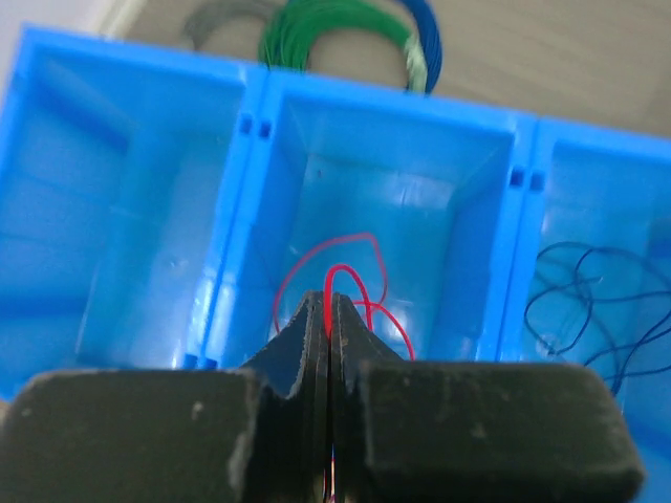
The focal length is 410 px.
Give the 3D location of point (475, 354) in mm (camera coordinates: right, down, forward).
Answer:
(73, 53, 215)

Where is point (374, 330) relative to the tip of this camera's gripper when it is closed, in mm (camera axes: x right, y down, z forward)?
(33, 42, 173)

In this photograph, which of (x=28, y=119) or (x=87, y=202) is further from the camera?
(x=87, y=202)

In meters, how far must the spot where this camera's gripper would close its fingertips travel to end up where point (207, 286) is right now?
0.10

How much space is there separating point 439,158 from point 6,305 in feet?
0.97

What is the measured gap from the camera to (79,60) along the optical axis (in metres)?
0.24

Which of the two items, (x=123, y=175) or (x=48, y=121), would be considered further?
(x=123, y=175)

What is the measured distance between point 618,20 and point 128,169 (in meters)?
0.43

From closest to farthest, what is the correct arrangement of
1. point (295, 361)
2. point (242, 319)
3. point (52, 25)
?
point (295, 361) < point (242, 319) < point (52, 25)

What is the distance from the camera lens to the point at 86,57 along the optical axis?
0.784ft

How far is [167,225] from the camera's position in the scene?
1.105 feet

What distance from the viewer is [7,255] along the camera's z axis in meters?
0.25

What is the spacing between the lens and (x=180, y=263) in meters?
0.33

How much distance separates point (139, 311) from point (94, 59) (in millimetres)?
187

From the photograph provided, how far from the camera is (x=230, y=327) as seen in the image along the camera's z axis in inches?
8.71

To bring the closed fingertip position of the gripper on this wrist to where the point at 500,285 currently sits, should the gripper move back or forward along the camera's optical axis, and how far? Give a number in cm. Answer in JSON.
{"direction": "forward", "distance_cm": 6.5}

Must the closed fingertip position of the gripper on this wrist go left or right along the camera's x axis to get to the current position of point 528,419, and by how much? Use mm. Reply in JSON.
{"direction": "right", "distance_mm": 18}

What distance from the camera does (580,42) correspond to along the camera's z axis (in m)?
0.34

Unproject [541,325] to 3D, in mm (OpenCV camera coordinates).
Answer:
(158, 55, 316)

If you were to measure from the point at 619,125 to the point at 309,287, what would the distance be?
0.28 metres

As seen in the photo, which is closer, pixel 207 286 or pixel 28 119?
pixel 207 286

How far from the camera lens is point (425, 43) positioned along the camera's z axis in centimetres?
33.8

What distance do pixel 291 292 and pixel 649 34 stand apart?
363mm

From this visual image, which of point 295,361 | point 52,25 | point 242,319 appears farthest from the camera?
point 52,25

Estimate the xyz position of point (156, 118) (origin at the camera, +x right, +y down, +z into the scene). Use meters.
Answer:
(-0.139, -0.104, 0.315)

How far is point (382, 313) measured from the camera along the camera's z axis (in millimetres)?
323

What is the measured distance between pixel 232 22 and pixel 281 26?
5.4 cm
